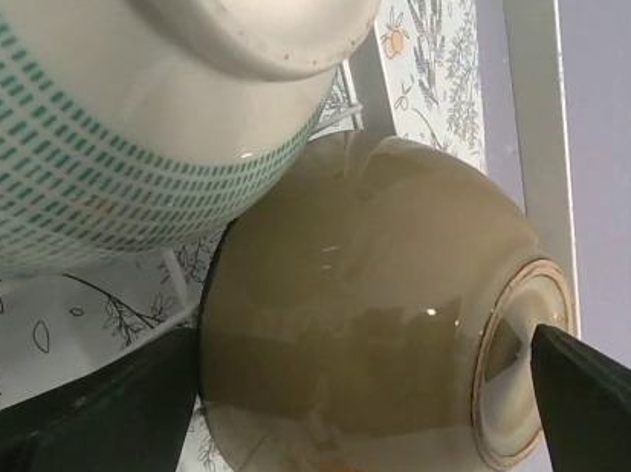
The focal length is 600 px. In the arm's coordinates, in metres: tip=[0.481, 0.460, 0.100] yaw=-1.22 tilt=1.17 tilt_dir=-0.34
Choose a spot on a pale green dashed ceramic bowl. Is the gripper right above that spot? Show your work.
Pale green dashed ceramic bowl: pixel (64, 89)
Going straight down, the gripper lands at: (363, 338)
Gap right in the image ≈ -0.080 m
Gap up in the image ≈ 0.046 m
Image right, in the arm's axes = (cos(yaw), sin(yaw)) = (cos(-1.22), sin(-1.22)) = (0.344, -0.939)
Image up, in the arm's axes = (-sin(yaw), cos(yaw)) = (0.939, 0.344)
Move = gap right × image right + gap up × image up = -0.080 × (0.344, -0.939) + 0.046 × (0.939, 0.344) = (0.016, 0.091) m
New position = tip + move = (0.481, 0.460) + (0.016, 0.091) = (0.497, 0.551) m
Length of the move = √(0.016² + 0.091²) = 0.092 m
Lined up (within 0.02 m)? 0.092 ≥ 0.02, so no
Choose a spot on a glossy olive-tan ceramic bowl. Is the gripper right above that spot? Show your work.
Glossy olive-tan ceramic bowl: pixel (339, 272)
Going straight down, the gripper lands at: (363, 338)
Gap right in the image ≈ -0.023 m
Gap up in the image ≈ 0.019 m
Image right, in the arm's axes = (cos(yaw), sin(yaw)) = (cos(-1.22), sin(-1.22)) = (0.344, -0.939)
Image up, in the arm's axes = (-sin(yaw), cos(yaw)) = (0.939, 0.344)
Move = gap right × image right + gap up × image up = -0.023 × (0.344, -0.939) + 0.019 × (0.939, 0.344) = (0.010, 0.028) m
New position = tip + move = (0.481, 0.460) + (0.010, 0.028) = (0.491, 0.488) m
Length of the move = √(0.010² + 0.028²) = 0.030 m
Lined up (within 0.02 m)? 0.030 ≥ 0.02, so no
